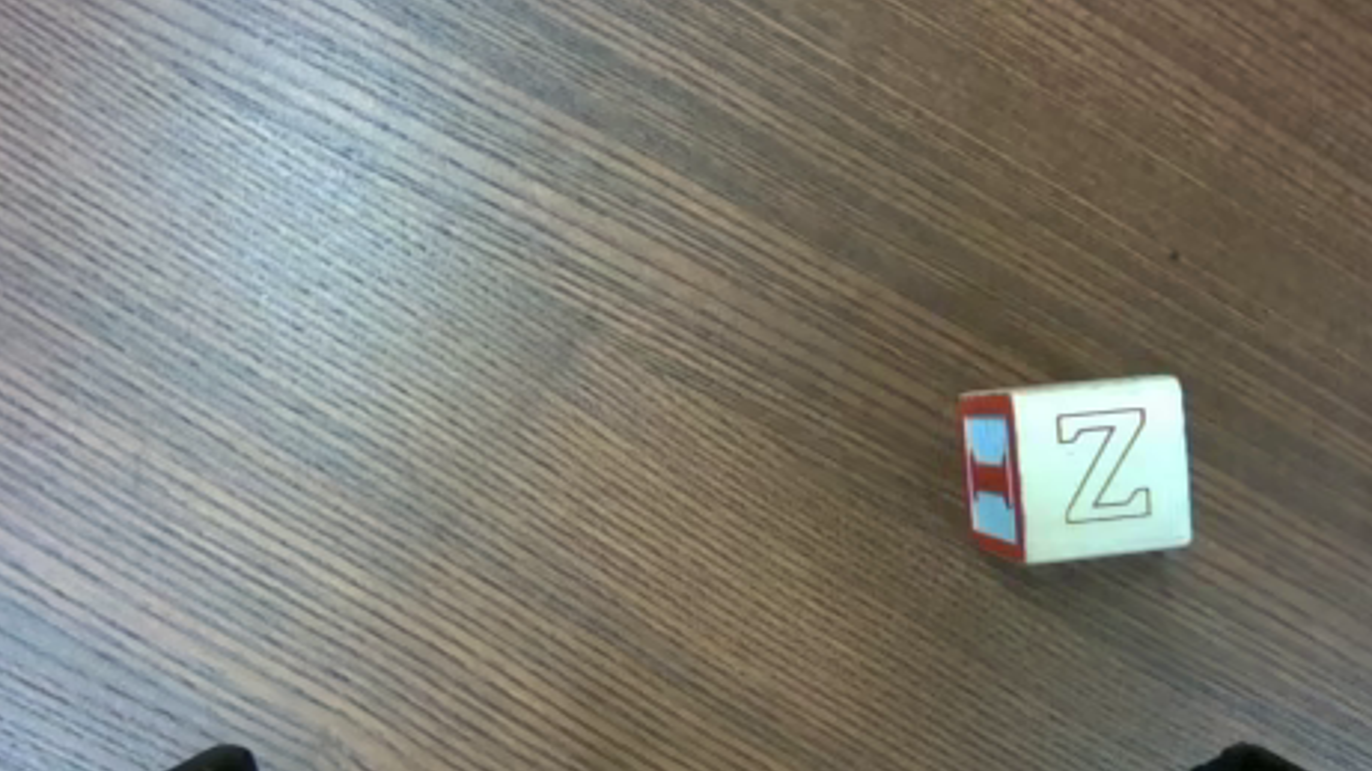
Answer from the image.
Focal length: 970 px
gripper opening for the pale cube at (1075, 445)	37 millimetres
